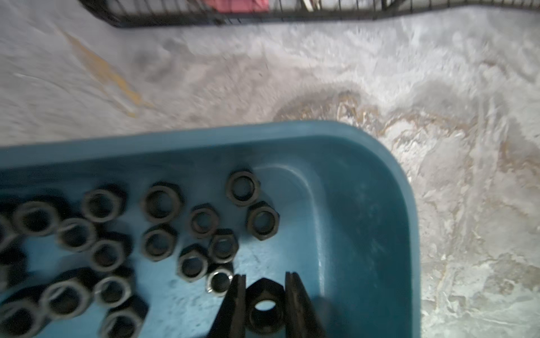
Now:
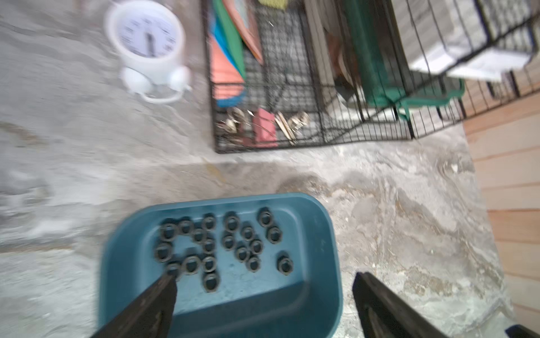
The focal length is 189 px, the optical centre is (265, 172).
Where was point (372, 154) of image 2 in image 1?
[477, 45]
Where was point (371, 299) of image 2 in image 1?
on the gripper
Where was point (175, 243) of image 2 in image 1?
[28, 251]
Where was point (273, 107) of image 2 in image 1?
out of view
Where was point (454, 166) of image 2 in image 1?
out of view
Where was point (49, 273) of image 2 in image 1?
out of view
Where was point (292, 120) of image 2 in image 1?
out of view
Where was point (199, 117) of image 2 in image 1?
out of view
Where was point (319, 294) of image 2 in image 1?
[352, 333]
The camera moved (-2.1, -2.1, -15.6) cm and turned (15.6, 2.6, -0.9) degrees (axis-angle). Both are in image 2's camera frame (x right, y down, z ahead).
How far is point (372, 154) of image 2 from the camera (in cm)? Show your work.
Match in image 1: (477, 45)
Lens distortion: small, but non-square pixels can throw off triangulation
Estimated depth ≈ 35.3 cm
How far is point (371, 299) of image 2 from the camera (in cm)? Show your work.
Match in image 1: it moves with the camera, so can't triangulate
Estimated depth ≈ 8.1 cm
